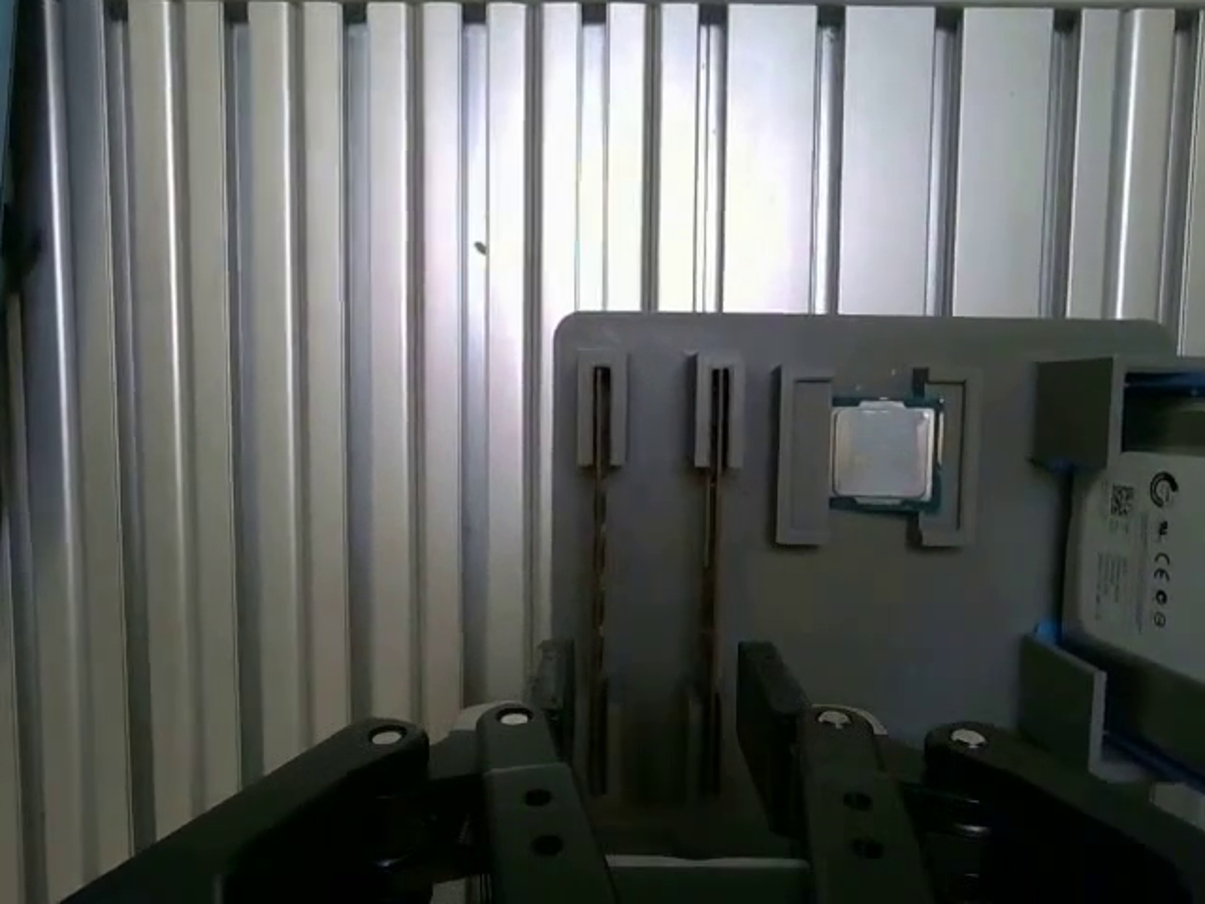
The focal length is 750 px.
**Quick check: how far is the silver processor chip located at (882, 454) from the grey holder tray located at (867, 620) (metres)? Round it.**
0.06

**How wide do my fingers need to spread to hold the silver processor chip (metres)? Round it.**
0.03

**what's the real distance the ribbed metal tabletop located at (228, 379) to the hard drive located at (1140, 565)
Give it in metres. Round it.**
0.29

